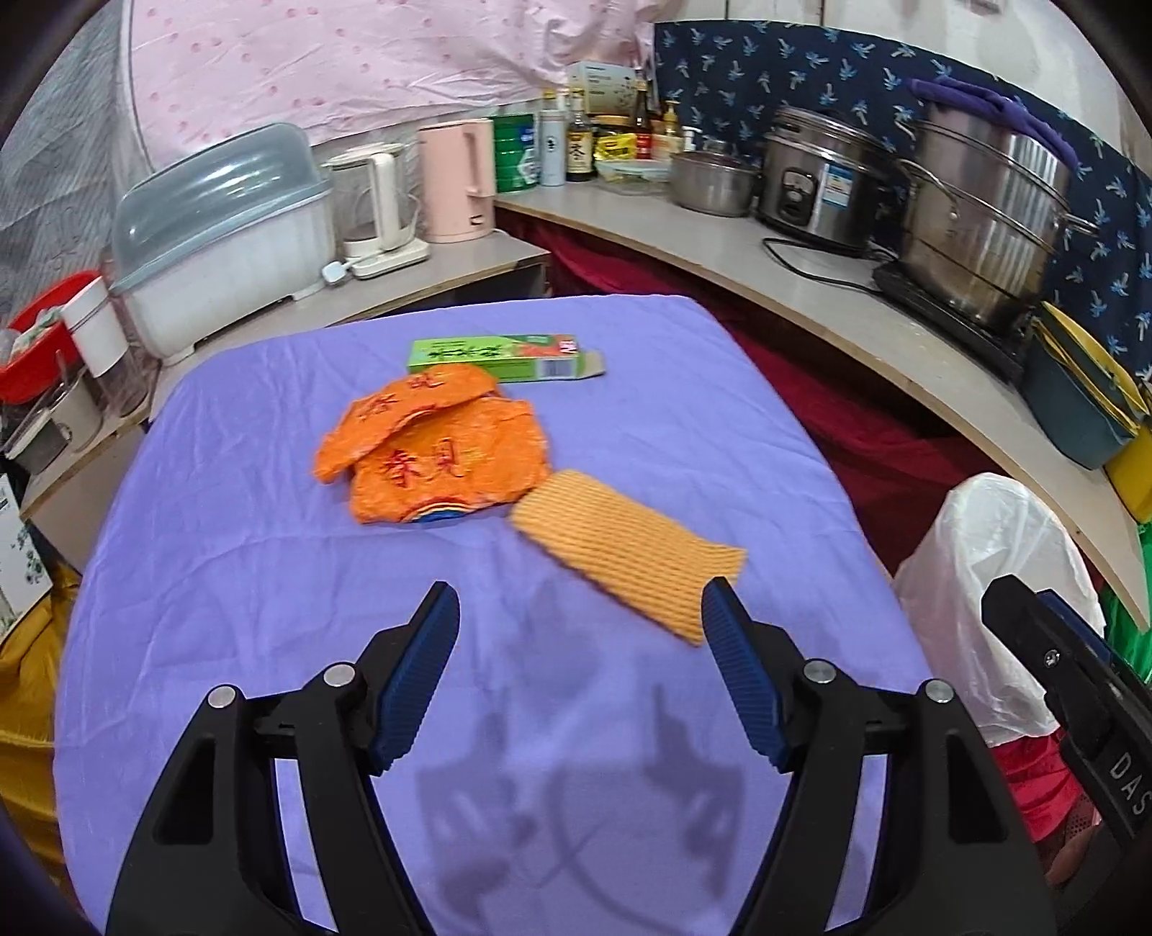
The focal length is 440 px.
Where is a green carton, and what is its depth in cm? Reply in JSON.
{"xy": [505, 357], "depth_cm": 36.4}
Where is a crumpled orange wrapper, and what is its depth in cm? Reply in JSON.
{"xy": [433, 454], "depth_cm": 28.8}
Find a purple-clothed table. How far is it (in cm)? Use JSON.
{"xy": [238, 562], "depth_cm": 23.8}
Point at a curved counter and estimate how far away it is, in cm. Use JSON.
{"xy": [829, 289], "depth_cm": 51.9}
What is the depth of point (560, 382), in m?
0.384
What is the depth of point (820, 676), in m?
0.069
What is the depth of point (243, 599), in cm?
21.9
